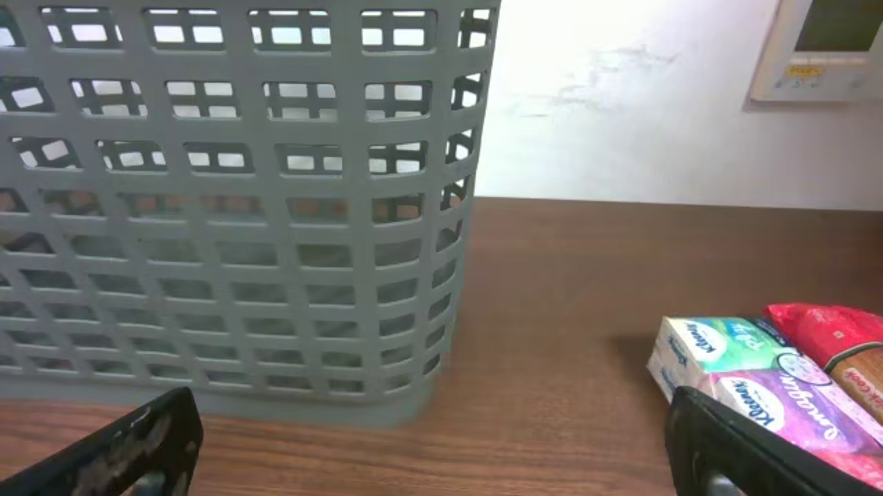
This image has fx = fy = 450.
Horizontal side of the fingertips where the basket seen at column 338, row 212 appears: left
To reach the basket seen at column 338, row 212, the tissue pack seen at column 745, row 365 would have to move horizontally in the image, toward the left.
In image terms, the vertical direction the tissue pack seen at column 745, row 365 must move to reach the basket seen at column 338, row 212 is up.
